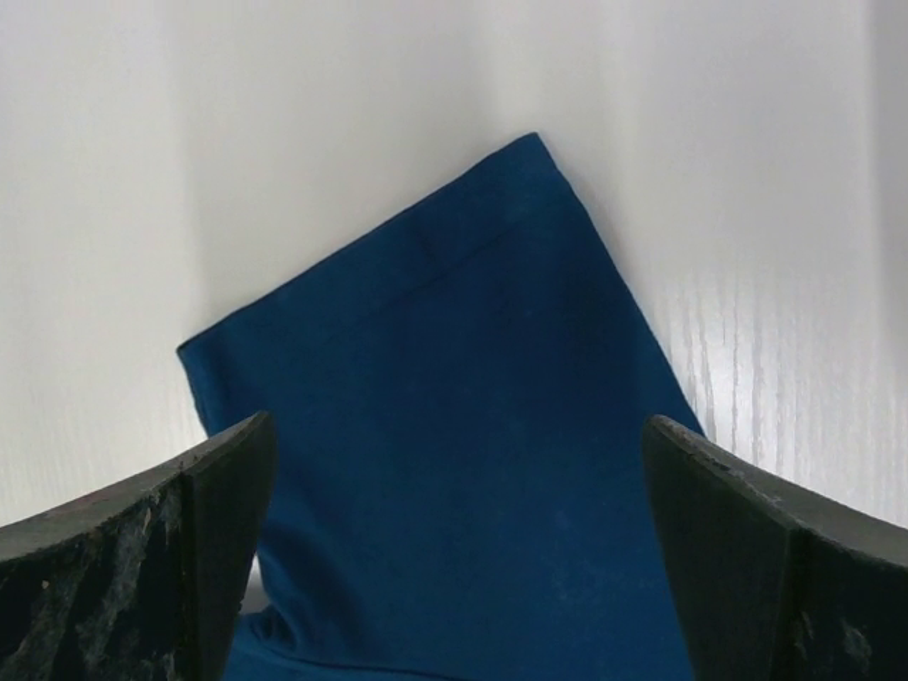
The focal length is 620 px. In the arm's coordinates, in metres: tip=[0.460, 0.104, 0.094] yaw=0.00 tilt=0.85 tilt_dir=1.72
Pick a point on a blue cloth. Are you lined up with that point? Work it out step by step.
Blue cloth: at (453, 368)
Going straight down, the gripper lands at: (494, 395)
Offset right in the image ≈ -0.015 m
Offset up in the image ≈ 0.009 m
Image right, in the arm's axes = (cos(yaw), sin(yaw)) = (cos(0.00), sin(0.00)) = (1.000, 0.000)
Image up, in the arm's axes = (-sin(yaw), cos(yaw)) = (0.000, 1.000)
Move = offset right × image right + offset up × image up = -0.015 × (1.000, 0.000) + 0.009 × (0.000, 1.000) = (-0.015, 0.009) m
Target = tip + move = (0.460, 0.104) + (-0.015, 0.009) = (0.445, 0.113) m
Distance to move = √((-0.015)² + 0.009²) = 0.017 m
Lined up (within 0.02 m)? 0.017 < 0.02, so yes
